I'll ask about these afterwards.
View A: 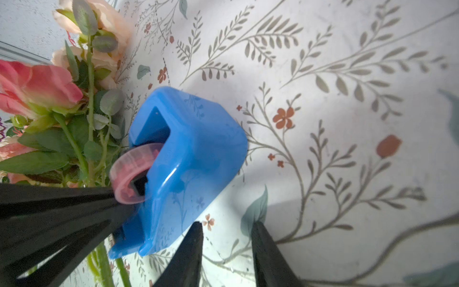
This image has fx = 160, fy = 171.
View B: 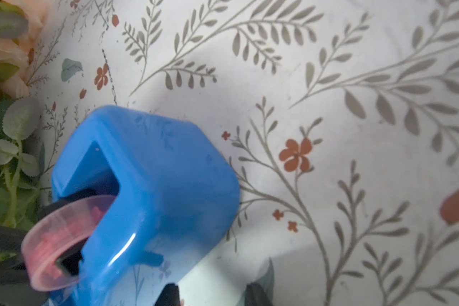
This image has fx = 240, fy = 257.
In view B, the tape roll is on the left.
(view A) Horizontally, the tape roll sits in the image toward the left.
